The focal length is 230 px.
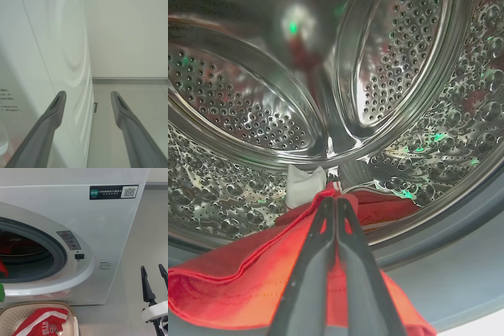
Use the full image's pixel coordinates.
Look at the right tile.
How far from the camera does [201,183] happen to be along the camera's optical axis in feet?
1.128

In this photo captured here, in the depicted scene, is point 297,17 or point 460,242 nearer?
point 460,242

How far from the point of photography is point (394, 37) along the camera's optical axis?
1.211 ft

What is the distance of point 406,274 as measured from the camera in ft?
0.646

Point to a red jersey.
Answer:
(234, 285)

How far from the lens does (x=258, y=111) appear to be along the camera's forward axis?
422 millimetres

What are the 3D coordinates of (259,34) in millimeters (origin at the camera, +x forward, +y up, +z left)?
(335, 196, 110)

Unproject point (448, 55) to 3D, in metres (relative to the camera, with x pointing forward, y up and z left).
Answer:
(0.380, 0.187, -0.186)

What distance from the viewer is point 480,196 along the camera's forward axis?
192 millimetres

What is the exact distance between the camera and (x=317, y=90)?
0.400 metres

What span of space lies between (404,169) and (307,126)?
0.202 meters

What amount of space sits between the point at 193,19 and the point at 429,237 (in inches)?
16.38

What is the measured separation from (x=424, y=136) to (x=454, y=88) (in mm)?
87

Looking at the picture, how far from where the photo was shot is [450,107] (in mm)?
371

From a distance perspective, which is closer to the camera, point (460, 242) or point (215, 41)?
point (460, 242)

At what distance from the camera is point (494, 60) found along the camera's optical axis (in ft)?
1.012

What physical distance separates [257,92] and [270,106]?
3.2cm

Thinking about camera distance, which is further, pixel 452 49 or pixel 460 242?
pixel 452 49

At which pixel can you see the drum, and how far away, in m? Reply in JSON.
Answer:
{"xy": [220, 103], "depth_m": 0.402}
